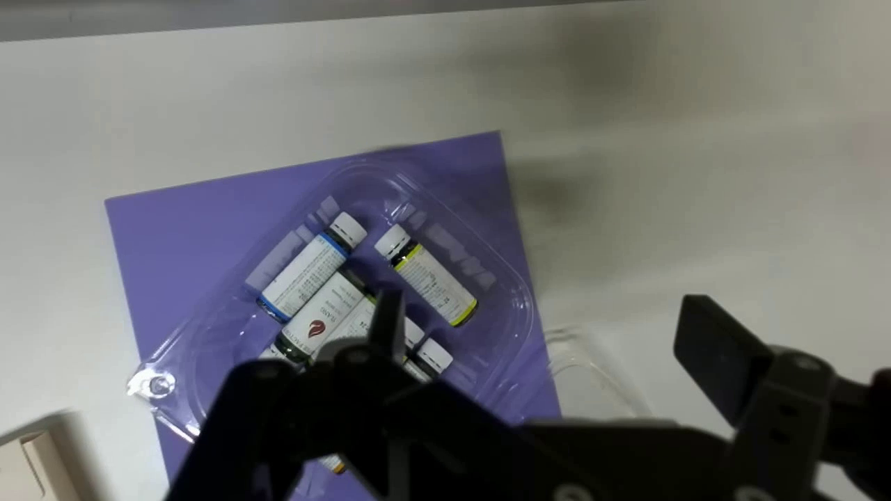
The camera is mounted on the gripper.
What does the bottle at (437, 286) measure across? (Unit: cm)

2.3 centimeters

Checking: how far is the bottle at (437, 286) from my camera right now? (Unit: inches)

13.1 inches

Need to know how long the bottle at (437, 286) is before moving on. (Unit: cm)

7.8 centimeters

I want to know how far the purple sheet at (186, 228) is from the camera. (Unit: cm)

32.1 centimeters

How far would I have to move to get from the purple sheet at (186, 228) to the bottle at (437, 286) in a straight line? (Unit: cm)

16.2 centimeters

